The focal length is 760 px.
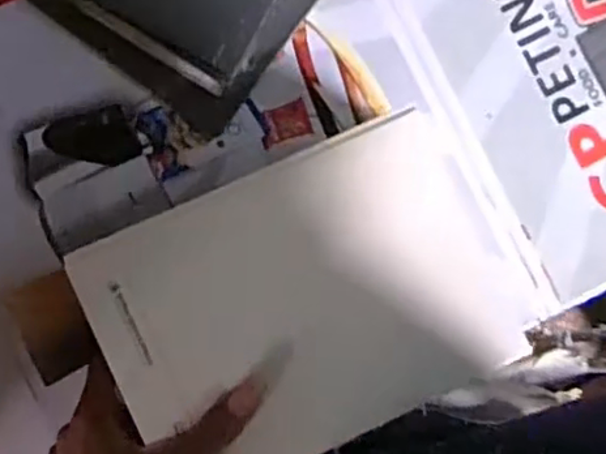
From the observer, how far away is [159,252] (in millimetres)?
414

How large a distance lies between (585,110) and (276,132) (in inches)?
8.16

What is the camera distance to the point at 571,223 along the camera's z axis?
515 millimetres

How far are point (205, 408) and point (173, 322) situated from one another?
5.0 centimetres

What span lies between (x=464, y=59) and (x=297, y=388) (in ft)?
0.811

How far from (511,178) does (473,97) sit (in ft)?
0.195

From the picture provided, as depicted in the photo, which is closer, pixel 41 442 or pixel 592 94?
pixel 41 442

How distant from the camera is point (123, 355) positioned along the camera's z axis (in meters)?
0.409

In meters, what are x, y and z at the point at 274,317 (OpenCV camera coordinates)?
(-0.016, 0.051, 0.421)

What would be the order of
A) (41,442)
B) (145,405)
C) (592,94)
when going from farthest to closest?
(592,94) → (41,442) → (145,405)

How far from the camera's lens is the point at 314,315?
424 millimetres

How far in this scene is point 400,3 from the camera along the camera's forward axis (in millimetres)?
506

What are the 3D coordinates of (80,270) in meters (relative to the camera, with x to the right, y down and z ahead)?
(-0.122, 0.024, 0.408)

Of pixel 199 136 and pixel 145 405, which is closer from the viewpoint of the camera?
pixel 145 405

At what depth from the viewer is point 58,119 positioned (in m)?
0.478

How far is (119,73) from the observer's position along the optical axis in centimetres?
48.4

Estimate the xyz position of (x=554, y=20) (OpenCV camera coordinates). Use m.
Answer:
(0.167, -0.138, 0.515)

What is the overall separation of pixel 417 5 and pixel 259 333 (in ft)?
0.804

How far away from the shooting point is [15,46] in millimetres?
482

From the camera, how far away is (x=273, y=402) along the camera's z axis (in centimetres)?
41.4

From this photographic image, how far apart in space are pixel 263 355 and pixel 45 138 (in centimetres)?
20.0

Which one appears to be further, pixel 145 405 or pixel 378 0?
pixel 378 0

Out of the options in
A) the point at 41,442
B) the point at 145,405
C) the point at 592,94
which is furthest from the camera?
the point at 592,94
